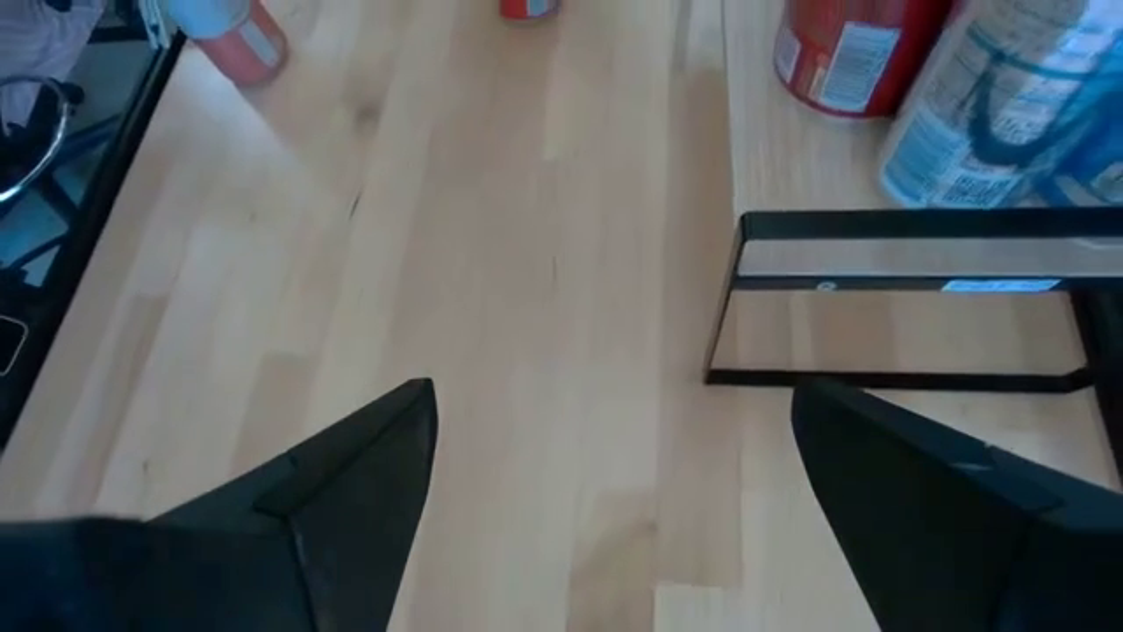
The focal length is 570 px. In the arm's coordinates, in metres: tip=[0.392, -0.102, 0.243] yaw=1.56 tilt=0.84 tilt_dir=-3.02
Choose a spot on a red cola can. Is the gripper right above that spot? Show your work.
Red cola can: at (855, 44)
Spot straight below the gripper: (635, 539)
Offset right in the picture: about 0.089 m
Offset up in the picture: about 0.143 m
Picture right, in the arm's axes = (cos(yaw), sin(yaw)) = (cos(1.56), sin(1.56)) = (0.011, 1.000)
Picture up, in the arm's axes = (-sin(yaw), cos(yaw)) = (-1.000, 0.011)
Move = offset right * picture right + offset up * picture up = 0.089 * (0.011, 1.000) + 0.143 * (-1.000, 0.011) = (-0.142, 0.091) m
Target = tip + move = (0.392, -0.102) + (-0.142, 0.091) = (0.250, -0.011) m
Length of the move = sqrt((-0.142)^2 + 0.091^2) = 0.169 m
Lined up (within 0.02 m)? 0.169 >= 0.02, so no
